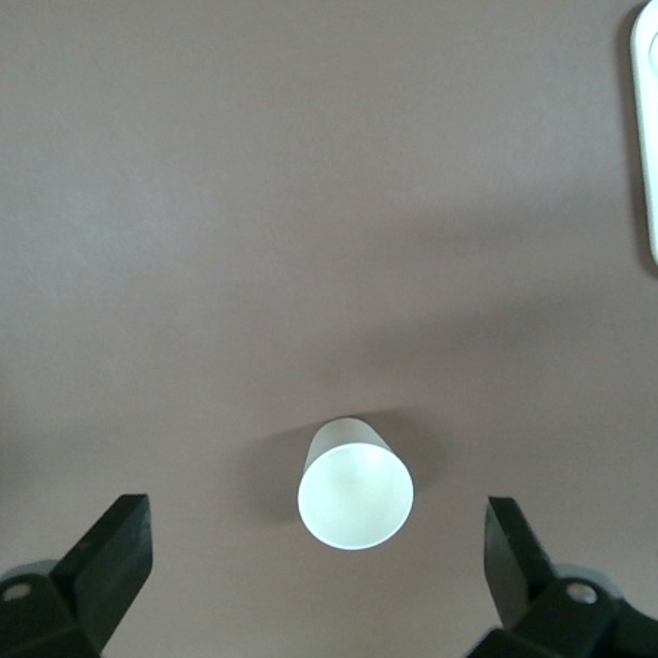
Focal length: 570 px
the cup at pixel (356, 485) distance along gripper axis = 8.3 inches
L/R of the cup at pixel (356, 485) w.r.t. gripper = right
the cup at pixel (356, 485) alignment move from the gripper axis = right: 0.5 inches, then down: 2.9 inches
